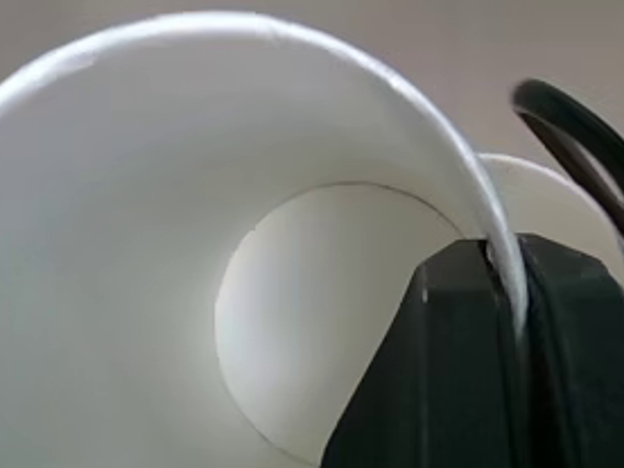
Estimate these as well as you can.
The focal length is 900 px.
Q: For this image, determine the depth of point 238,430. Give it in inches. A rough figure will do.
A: 6in.
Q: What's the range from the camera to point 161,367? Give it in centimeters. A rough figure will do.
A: 15cm.
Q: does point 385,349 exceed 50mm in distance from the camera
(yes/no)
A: Yes.
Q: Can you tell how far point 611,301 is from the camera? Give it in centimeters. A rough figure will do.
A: 7cm.
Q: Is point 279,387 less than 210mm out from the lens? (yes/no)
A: Yes.
